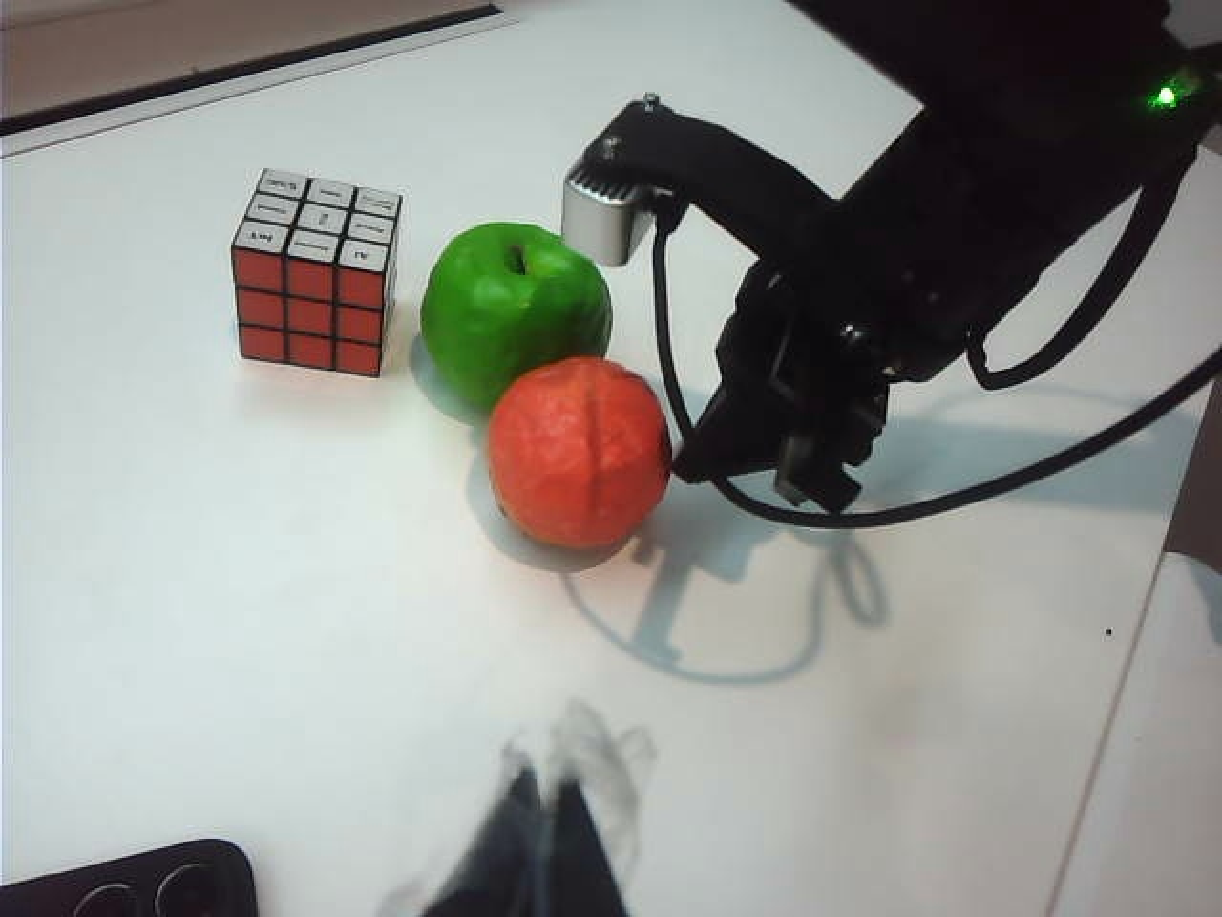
**Question:** What is the depth value of the apple at pixel [516, 304]? Tell me briefly.
**Answer:** Looking through the camera, the apple at pixel [516, 304] is about 33.6 cm away.

**Question:** Before I do anything, I need to know how wide the wrinkled orange-red fruit is. Tell me briefly.
**Answer:** The span of the wrinkled orange-red fruit from edge to edge is 6.5 cm.

**Question:** Compute the depth of the cube at pixel [316, 243] in camera coordinates. Tell me briefly.
**Answer:** From the lens, the cube at pixel [316, 243] is about 34.2 cm away.

